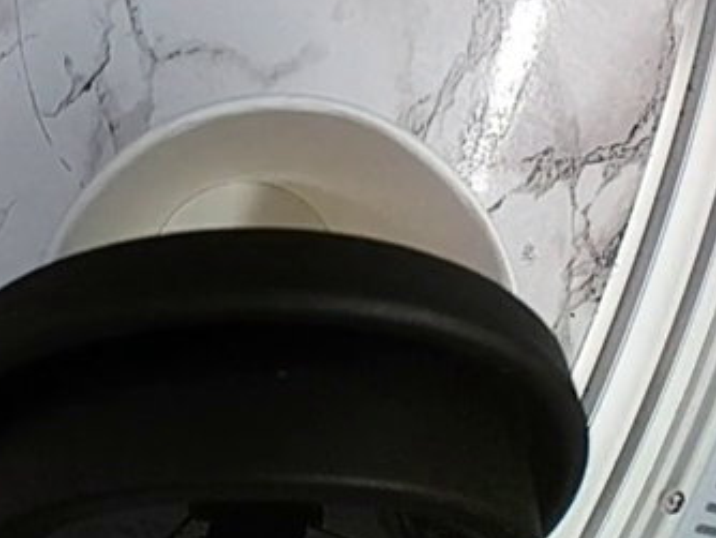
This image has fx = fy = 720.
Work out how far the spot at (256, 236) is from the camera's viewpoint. Roughly 63 mm from the viewpoint.
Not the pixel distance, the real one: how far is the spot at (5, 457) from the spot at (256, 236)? About 32 mm apart.
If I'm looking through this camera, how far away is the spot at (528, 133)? About 247 mm from the camera.
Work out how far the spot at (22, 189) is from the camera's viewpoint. 211 mm from the camera.
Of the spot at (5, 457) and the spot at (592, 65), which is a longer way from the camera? Probably the spot at (592, 65).
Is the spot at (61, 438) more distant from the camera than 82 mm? no
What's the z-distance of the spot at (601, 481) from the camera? 274 mm.
